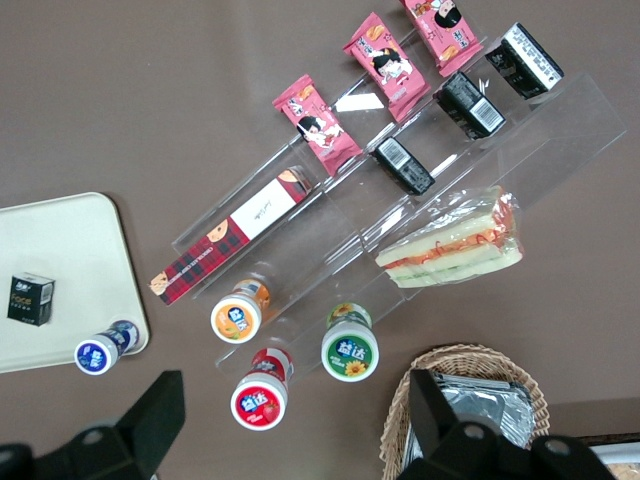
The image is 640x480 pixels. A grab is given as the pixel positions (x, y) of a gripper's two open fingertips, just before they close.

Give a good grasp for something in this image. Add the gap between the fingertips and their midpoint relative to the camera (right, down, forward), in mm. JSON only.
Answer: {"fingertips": [[90, 328], [121, 367]], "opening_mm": 75, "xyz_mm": [-329, 162, 575]}

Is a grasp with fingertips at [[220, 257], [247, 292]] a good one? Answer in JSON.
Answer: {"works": false, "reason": "finger_hits_object"}

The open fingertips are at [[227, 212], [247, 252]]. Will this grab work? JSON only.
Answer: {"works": true}

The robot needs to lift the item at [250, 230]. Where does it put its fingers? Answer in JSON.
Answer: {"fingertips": [[218, 219], [241, 258]]}

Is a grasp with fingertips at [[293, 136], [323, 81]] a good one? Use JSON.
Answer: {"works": true}

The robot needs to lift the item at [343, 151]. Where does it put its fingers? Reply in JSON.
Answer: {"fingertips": [[302, 148], [342, 114]]}

